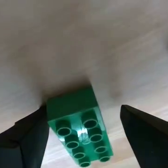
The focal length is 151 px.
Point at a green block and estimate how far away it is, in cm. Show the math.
Position in the image: (79, 123)
Opposite edges: (58, 136), (103, 121)
Size in pixels = √((103 − 58)² + (136 − 121)²) = 47 px
True size ≈ 2.9 cm
Distance = focal length × true size ÷ size in pixels = 151 × 2.9 ÷ 47 = 9.3 cm
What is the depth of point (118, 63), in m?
0.089
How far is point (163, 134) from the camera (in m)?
0.063
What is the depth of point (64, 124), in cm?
8.8
